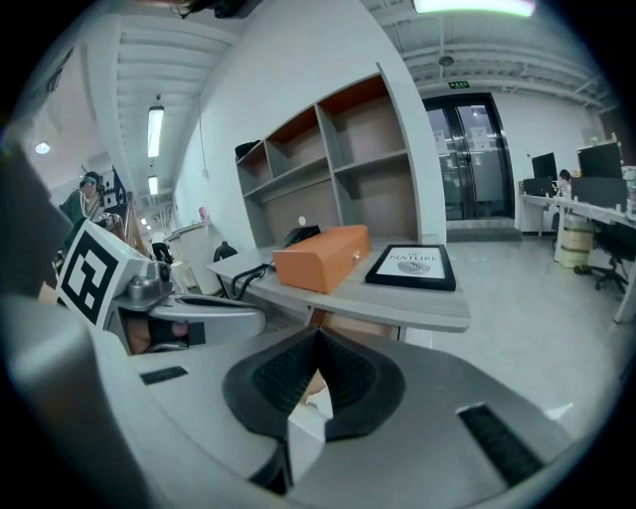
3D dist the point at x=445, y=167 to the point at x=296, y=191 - 288.5 cm
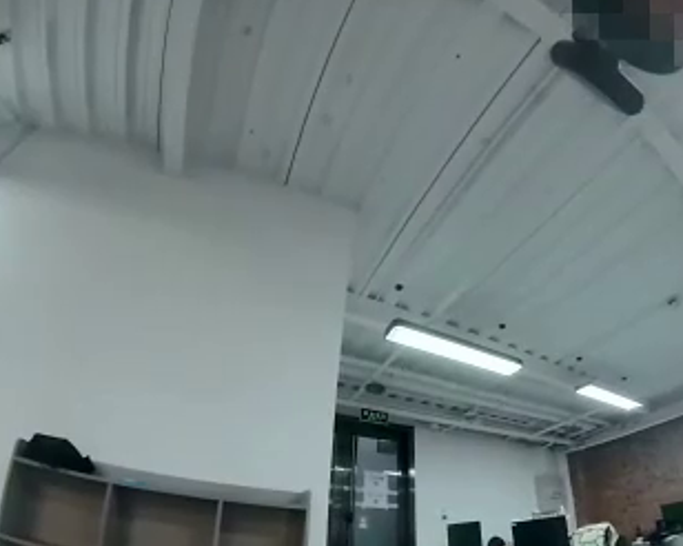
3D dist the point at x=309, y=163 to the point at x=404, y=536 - 382.6 cm
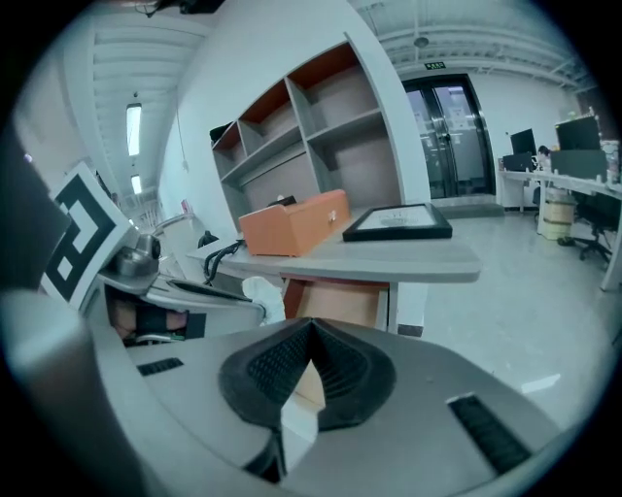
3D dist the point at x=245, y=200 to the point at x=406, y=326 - 120.8 cm
